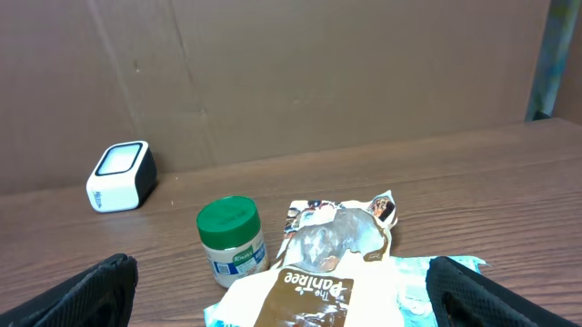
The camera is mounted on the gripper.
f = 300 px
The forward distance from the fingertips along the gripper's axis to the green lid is 175 mm.
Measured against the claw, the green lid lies left.
